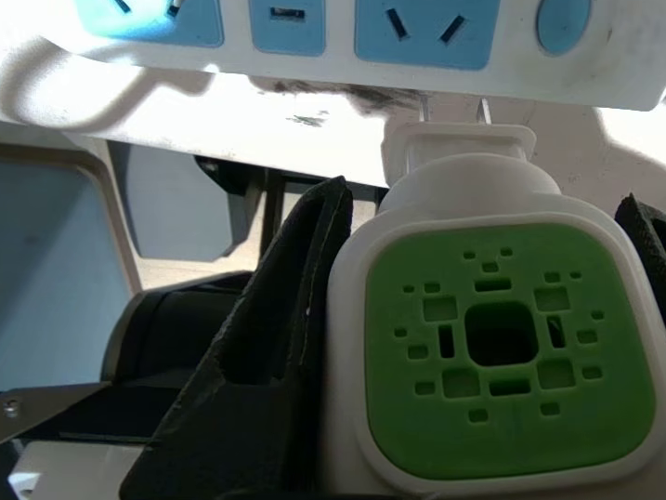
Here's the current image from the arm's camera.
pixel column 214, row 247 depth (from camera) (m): 1.082
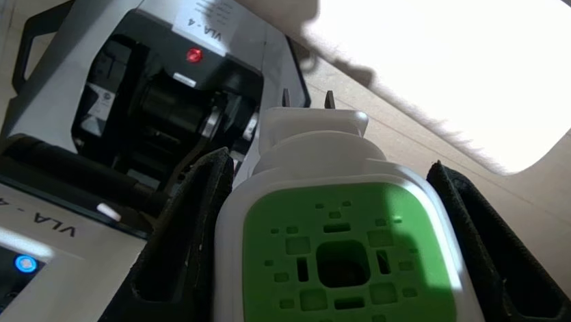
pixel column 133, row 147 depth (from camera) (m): 0.950
